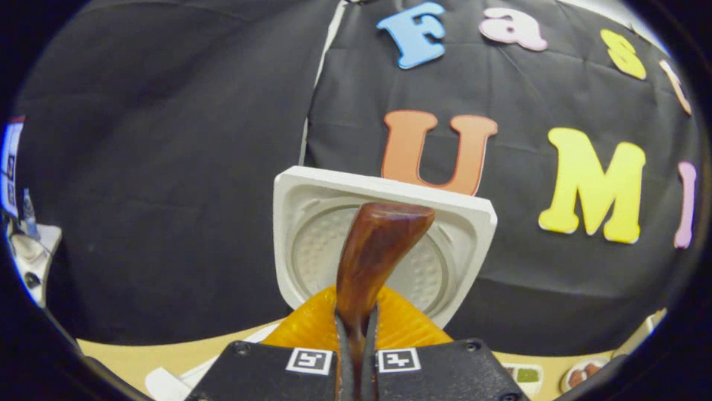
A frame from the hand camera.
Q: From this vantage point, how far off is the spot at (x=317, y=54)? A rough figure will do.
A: It's 72 centimetres away.
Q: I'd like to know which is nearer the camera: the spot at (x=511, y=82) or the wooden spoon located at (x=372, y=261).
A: That would be the wooden spoon located at (x=372, y=261).
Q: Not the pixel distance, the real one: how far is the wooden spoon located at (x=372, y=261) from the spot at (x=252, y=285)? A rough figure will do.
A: Around 83 centimetres, point to point.
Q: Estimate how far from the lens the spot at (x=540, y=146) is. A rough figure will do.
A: It's roughly 46 centimetres from the lens.
